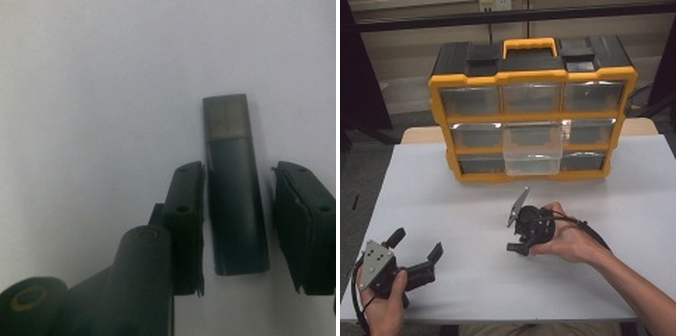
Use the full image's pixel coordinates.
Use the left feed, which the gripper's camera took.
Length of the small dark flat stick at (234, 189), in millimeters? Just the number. 53
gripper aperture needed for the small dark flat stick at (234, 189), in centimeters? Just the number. 1.5
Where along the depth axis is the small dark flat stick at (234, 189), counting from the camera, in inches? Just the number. 3.5
